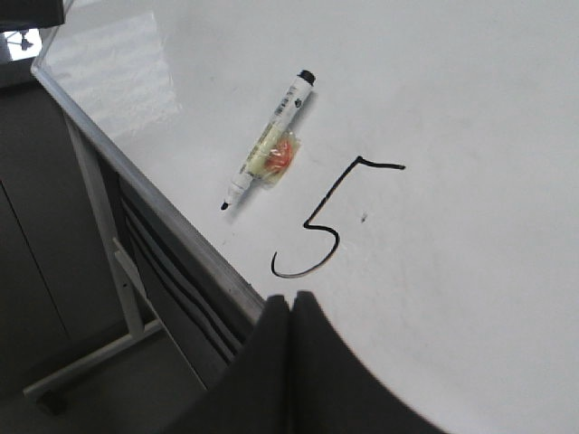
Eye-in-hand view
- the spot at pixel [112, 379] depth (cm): 127.5
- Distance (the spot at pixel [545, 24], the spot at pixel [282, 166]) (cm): 20.4
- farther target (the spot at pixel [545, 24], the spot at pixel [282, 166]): spot at pixel [282, 166]
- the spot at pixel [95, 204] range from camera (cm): 95.7
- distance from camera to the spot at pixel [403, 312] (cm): 28.3
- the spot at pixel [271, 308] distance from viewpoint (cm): 10.2
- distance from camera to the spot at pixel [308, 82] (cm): 35.1
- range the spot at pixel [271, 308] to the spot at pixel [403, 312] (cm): 20.1
